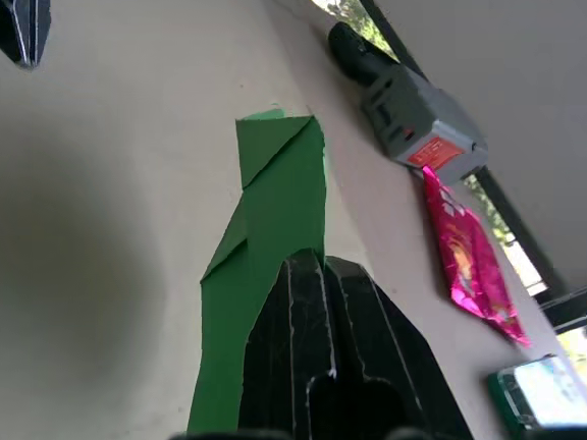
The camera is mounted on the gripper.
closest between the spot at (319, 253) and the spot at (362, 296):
the spot at (362, 296)
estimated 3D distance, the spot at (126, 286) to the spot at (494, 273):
429 mm
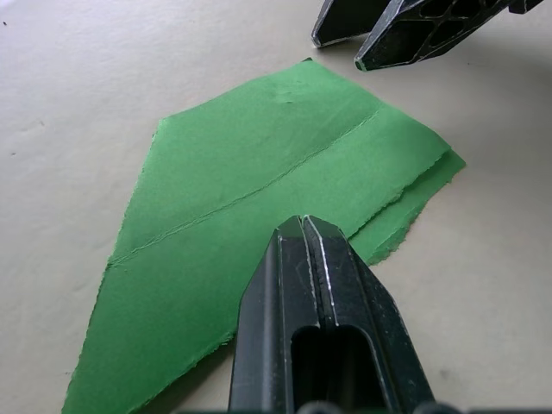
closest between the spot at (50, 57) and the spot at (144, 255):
the spot at (144, 255)
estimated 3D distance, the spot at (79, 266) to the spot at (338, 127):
98 mm
